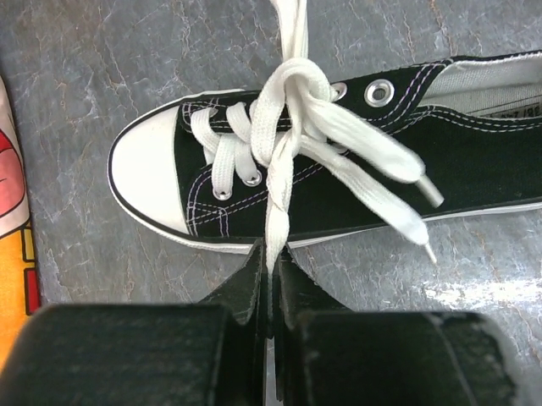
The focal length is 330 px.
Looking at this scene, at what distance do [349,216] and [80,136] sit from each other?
212mm

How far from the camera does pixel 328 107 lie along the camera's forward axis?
11.1cm

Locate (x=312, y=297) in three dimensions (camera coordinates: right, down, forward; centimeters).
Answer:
(0.9, 2.3, 8.4)

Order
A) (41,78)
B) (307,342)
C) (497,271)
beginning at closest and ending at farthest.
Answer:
1. (307,342)
2. (497,271)
3. (41,78)

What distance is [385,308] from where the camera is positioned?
0.597ft

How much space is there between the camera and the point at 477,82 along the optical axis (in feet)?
0.403

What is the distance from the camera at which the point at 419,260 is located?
17.7cm

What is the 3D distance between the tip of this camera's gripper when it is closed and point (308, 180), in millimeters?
37

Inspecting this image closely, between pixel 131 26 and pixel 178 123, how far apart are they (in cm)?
12.2

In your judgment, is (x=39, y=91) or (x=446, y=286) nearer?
(x=446, y=286)

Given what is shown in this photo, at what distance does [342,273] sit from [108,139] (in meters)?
0.189

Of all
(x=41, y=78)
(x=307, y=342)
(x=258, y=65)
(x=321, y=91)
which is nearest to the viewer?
(x=307, y=342)

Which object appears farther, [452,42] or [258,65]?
[258,65]

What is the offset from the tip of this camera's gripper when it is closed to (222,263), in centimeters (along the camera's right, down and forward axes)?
(-3.3, 1.9, 6.3)

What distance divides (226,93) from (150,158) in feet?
0.175

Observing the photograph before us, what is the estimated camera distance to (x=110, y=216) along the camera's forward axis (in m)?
0.240

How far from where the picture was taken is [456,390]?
29mm

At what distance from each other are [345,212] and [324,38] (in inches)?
4.22

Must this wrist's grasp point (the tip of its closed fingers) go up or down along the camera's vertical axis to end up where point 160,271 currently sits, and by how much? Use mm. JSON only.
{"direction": "down", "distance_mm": 28}

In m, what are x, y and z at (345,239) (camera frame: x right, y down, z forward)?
(0.039, 0.020, 0.189)

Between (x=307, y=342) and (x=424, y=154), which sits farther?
(x=424, y=154)

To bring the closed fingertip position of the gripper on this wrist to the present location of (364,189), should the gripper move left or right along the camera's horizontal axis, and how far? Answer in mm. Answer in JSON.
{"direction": "right", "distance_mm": 37}

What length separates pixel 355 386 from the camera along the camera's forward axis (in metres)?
0.029

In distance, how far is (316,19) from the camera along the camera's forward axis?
0.195m

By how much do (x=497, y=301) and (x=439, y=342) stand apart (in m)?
0.169

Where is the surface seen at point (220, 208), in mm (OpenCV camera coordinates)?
(-29, 2, 171)

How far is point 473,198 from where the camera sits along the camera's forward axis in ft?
0.467
